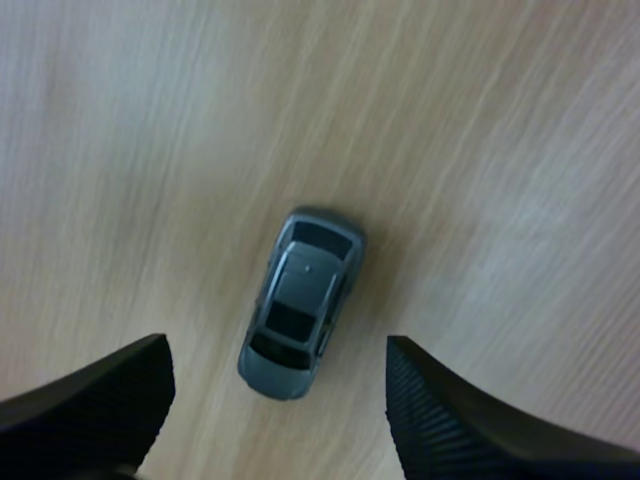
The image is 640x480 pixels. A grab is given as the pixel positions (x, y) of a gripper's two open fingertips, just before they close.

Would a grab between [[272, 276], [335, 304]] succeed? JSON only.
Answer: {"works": false, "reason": "too_narrow"}

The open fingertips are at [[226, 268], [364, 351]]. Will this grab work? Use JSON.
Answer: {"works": true}

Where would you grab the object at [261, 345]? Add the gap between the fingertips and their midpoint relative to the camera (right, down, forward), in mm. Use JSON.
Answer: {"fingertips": [[230, 278], [367, 328]], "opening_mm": 49, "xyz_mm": [-8, 20, 131]}

